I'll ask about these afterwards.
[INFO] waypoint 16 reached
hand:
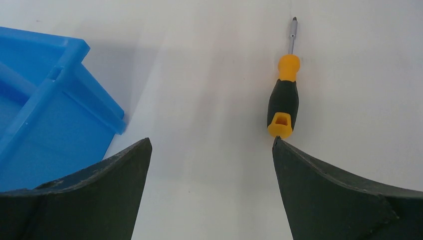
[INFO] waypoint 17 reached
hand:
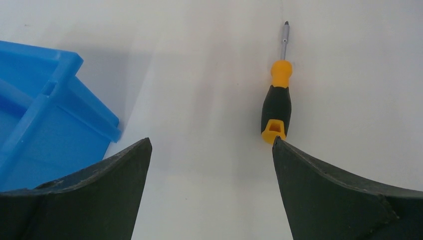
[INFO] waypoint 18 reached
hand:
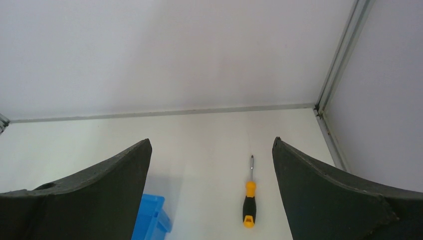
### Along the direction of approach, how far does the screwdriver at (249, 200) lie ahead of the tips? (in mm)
84

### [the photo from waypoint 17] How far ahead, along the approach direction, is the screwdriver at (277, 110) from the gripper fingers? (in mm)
68

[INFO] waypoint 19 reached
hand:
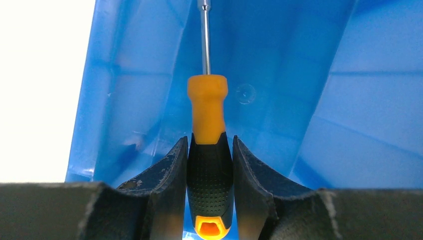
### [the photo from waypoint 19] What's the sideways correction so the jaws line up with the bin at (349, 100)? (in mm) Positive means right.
+100

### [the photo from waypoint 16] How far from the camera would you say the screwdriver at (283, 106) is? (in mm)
223

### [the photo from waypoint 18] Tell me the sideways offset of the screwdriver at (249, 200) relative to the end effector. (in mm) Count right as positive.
+88

